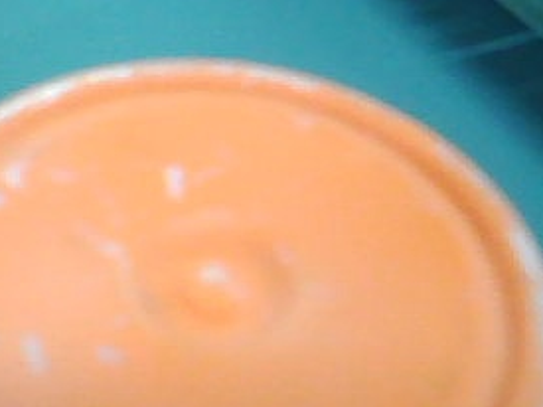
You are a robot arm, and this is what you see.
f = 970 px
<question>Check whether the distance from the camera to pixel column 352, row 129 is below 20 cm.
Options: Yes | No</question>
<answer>Yes</answer>
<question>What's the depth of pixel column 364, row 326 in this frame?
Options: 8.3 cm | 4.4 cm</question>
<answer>8.3 cm</answer>
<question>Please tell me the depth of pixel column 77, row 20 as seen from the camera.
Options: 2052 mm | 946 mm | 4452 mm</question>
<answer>2052 mm</answer>
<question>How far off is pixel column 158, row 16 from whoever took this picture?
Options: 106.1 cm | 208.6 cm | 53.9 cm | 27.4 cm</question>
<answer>208.6 cm</answer>
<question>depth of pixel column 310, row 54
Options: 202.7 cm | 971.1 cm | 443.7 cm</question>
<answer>202.7 cm</answer>
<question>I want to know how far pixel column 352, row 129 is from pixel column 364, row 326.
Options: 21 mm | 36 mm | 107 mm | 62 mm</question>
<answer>21 mm</answer>
